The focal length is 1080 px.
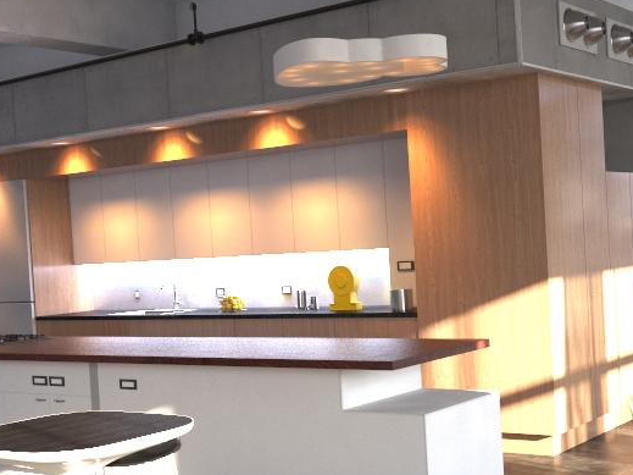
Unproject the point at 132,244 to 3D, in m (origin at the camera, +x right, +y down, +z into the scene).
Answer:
(-1.85, 0.07, 10.80)

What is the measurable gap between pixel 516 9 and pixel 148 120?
342 centimetres

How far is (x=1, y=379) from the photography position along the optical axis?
7902 millimetres

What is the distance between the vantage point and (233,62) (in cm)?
861

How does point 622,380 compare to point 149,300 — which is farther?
point 149,300

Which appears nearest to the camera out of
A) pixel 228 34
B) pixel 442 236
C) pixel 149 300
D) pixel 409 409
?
pixel 409 409

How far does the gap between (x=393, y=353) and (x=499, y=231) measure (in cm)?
201

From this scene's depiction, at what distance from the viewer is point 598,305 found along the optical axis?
329 inches

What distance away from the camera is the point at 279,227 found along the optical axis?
9.70 meters

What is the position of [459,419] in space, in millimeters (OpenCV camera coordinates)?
(810, 1033, 6123)

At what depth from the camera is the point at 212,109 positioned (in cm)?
875

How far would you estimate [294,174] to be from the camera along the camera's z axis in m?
9.58

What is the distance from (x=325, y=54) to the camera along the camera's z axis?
622cm

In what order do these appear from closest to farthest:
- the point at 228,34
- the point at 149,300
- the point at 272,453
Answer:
the point at 272,453
the point at 228,34
the point at 149,300

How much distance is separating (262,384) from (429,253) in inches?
87.1

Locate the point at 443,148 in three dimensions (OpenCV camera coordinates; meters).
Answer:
(0.94, -0.66, 8.08)

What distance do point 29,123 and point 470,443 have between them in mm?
5710

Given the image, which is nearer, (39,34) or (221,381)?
(221,381)

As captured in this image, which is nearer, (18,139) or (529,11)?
(529,11)

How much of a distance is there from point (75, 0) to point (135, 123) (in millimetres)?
1193

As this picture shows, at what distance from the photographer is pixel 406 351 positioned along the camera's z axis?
6264mm

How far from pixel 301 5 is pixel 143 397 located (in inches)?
159

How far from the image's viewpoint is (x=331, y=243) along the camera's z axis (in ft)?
30.8
